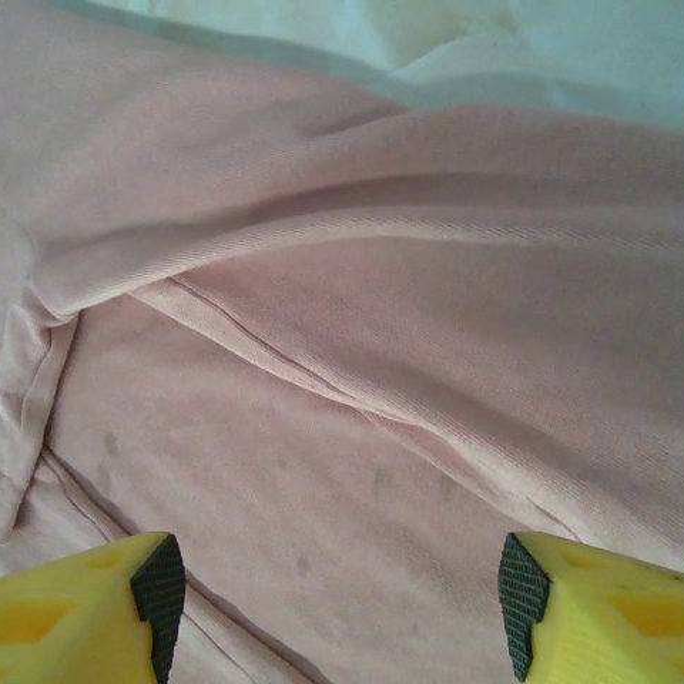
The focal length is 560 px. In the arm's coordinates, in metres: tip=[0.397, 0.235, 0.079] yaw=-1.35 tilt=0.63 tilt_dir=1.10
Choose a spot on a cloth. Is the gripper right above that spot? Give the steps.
Cloth: at (385, 335)
Where the gripper would land: (460, 464)
Error right in the picture ~ -0.022 m
Error up in the picture ~ 0.034 m
Picture right, in the arm's axes = (cos(yaw), sin(yaw)) = (cos(-1.35), sin(-1.35)) = (0.219, -0.976)
Picture up, in the arm's axes = (-sin(yaw), cos(yaw)) = (0.976, 0.219)
Move = error right * picture right + error up * picture up = -0.022 * (0.219, -0.976) + 0.034 * (0.976, 0.219) = (0.028, 0.029) m
New position = tip + move = (0.397, 0.235) + (0.028, 0.029) = (0.425, 0.264) m
Distance to move = sqrt(0.028**2 + 0.029**2) = 0.040 m
Lined up (within 0.02 m)? 0.040 >= 0.02, so no
